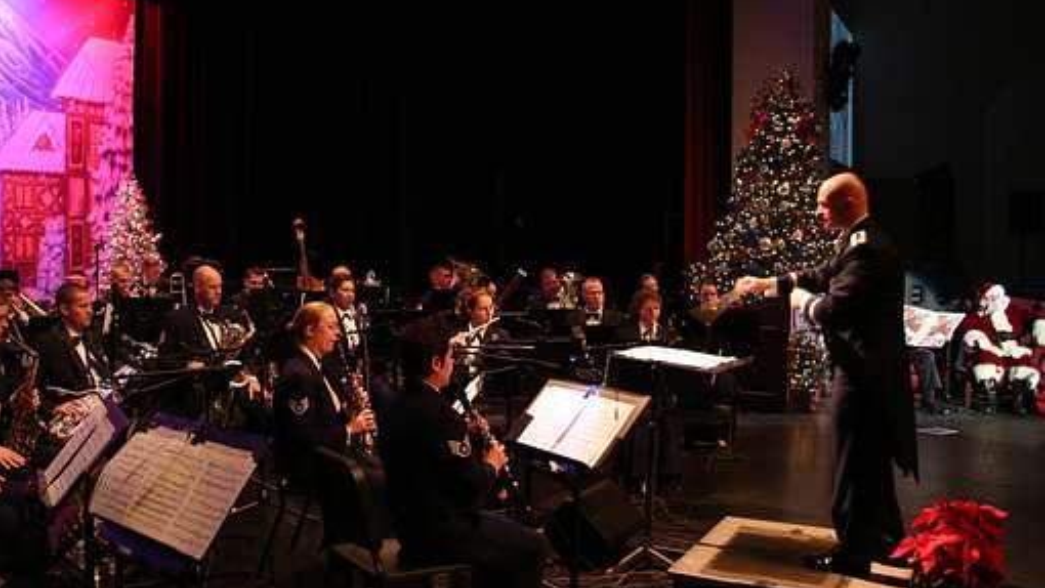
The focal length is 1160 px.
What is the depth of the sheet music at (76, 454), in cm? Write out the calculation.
Endpoints: (116, 404), (41, 502)
Actual size ≈ 41.2 cm
Apparent size = √((116 - 41)² + (502 - 404)²) = 123 px
Depth = focal length × actual size / apparent size = 1160 × 41.2 / 123 = 388.6 cm
